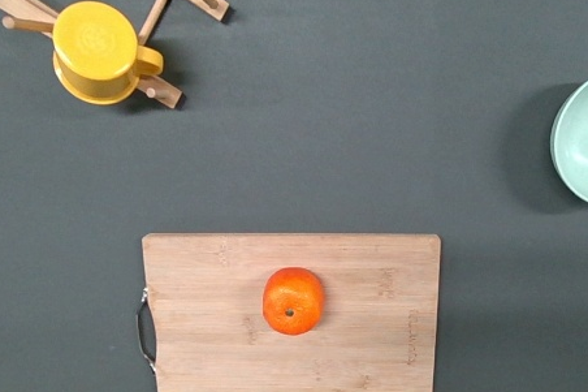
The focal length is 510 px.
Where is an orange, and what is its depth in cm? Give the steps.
Location: (292, 296)
Edges: (294, 267), (294, 334)
Size in the image = 334 - 267 = 67 px
Real size ≈ 7.0 cm
Distance from the camera = focal length * real size / size in the image = 510 * 7.0 / 67 = 53.3 cm
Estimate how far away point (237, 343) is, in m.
0.59
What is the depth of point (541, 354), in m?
0.59
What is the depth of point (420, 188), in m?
0.55
